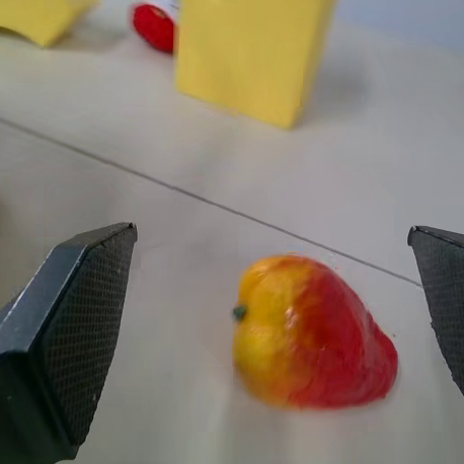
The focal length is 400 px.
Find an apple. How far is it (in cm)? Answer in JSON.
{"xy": [311, 333], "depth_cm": 13.7}
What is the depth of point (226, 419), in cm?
14.4
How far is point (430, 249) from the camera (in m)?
0.093
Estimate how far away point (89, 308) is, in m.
0.071
